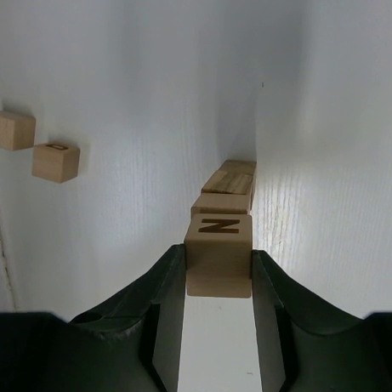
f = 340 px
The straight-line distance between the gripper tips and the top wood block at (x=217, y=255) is 5 mm.
